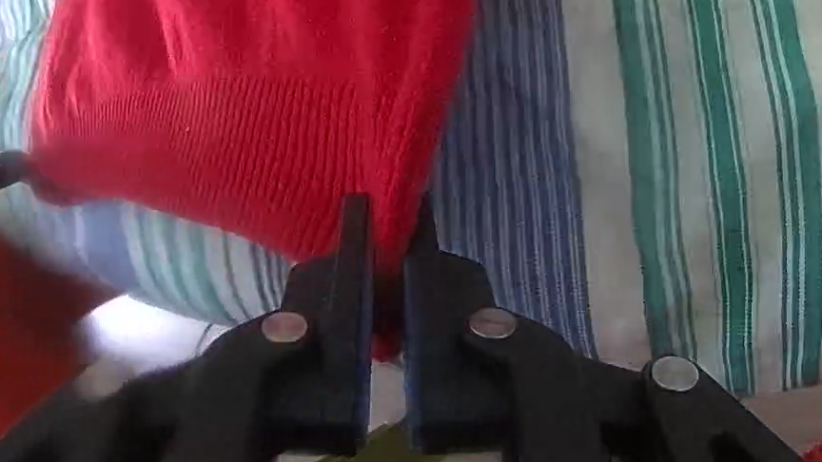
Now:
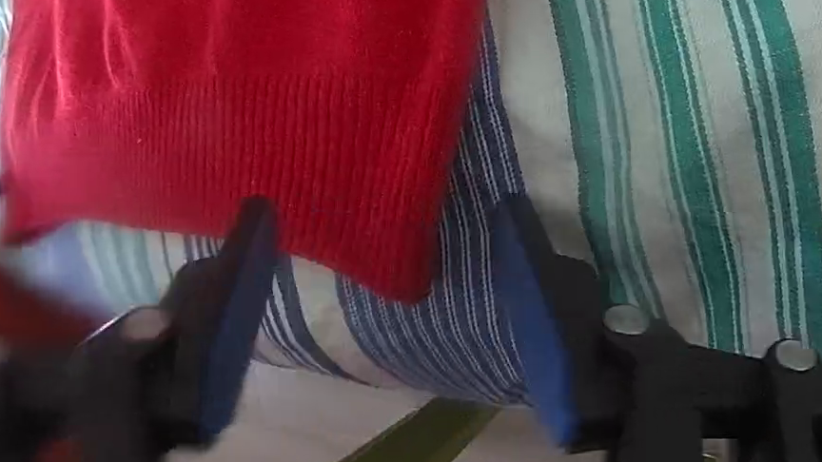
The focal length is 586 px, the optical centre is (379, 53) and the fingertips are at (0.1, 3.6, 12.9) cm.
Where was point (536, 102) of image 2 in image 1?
[597, 128]
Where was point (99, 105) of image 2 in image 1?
[150, 92]
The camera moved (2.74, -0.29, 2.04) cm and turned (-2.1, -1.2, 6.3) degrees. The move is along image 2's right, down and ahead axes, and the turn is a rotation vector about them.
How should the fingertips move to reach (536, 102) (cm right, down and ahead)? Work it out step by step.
Match in image 1: (597, 128)
Lens distortion: too large to triangulate
Depth by eye ≈ 11.3 cm
Right of the camera = (x - centre x) * depth / focal length = (536 - 379) * 11.3 / 586 = 3.0 cm
Down from the camera = (y - centre y) * depth / focal length = (102 - 53) * 11.3 / 586 = 0.9 cm
Offset = (right, down, depth) - fingertips = (3.0, 0.9, 11.3) - (0.1, 3.6, 12.9) = (2.9, -2.7, -1.6) cm
If I closed now, would that point be between the fingertips? no
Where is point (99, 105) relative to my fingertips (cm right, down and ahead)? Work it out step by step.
Match in image 1: (150, 92)
Lens distortion: too large to triangulate
Depth by eye ≈ 20.8 cm
Right of the camera ≈ -10.9 cm
Down from the camera ≈ 2.0 cm
Offset = (right, down, depth) - fingertips = (-10.9, 2.0, 20.8) - (0.1, 3.6, 12.9) = (-11.0, -1.6, 7.9) cm
If I closed now, would that point be between the fingertips? no
